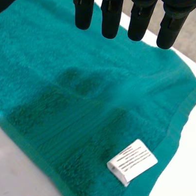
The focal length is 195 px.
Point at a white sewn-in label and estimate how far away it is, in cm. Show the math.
Location: (132, 161)
Edge pixels: (122, 150), (140, 173)
Apparent span = √((140 - 122)² + (173 - 150)²) = 29 px
Actual span ≈ 2.3 cm
Distance = focal length · actual span / apparent span = 195 · 2.3 / 29 = 15.5 cm
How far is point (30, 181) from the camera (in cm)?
13.6
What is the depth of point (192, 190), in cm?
18.9
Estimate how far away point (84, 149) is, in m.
0.166
